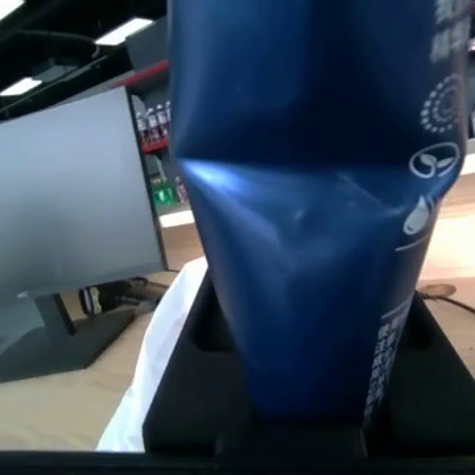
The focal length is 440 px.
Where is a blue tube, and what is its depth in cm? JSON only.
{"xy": [318, 133], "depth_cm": 4.9}
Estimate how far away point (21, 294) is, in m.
0.70
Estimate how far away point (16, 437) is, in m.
0.50
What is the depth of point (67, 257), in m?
0.68
